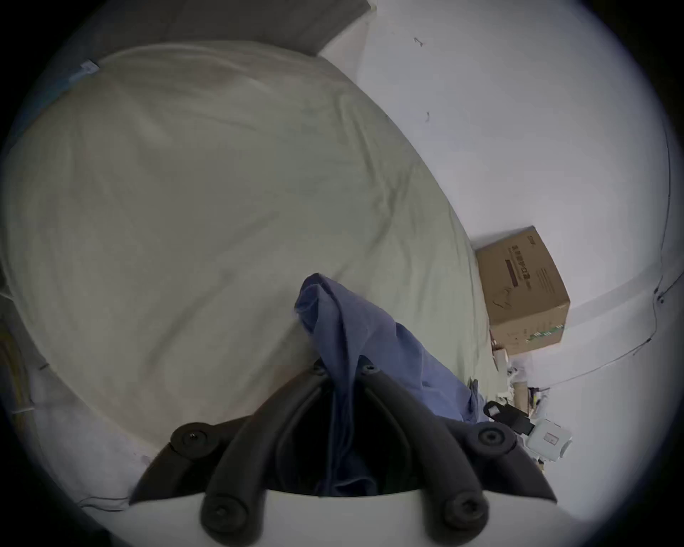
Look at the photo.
What distance separates the spot at (271, 390) from the camera, in millimeters? Just the number. -> 116
How far away does the spot at (473, 164) sit from the point where this was shot, in millimeters? Just the number. -> 830
Report the depth value at the spot at (196, 327). [millimeters] Just the number. -> 98
which one is more distant the spot at (404, 241) or the spot at (368, 128) -> spot at (368, 128)
Taking depth into account, what's the distance between the spot at (473, 164) and the spot at (271, 390), in millimeters? Just the number. -> 1228
